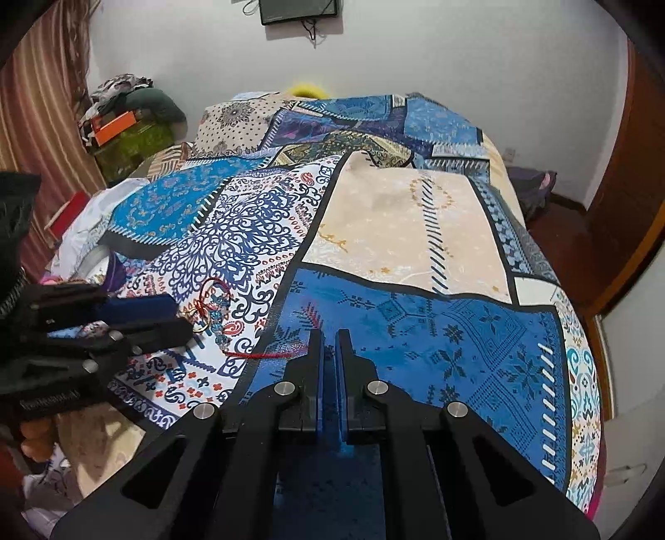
What is the depth value of the spot at pixel (225,359) (centimeters)?
13.0
Depth difference? the spot at pixel (270,101) vs. the spot at pixel (331,357). Answer in centimeters.
44.4
depth check: the spot at pixel (137,311) vs the spot at pixel (343,373), which is farther
spot at pixel (137,311)
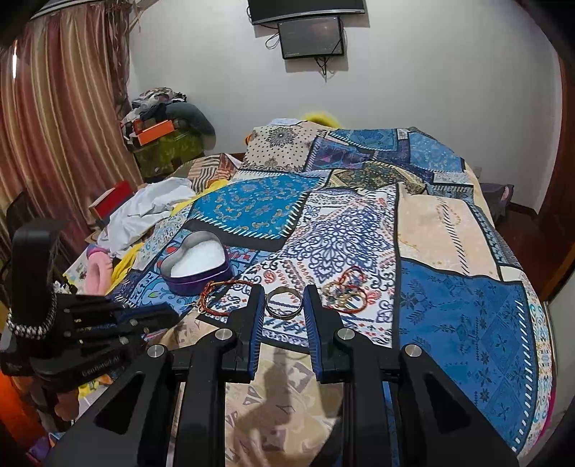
What is the depth value of the spot at pixel (377,170) (centimeters)?
48.9
Depth difference? the spot at pixel (112,123) vs. the spot at pixel (248,352). Answer in centimeters.
120.1
depth check: the spot at pixel (224,192) vs the spot at pixel (304,95), which is farther
spot at pixel (304,95)
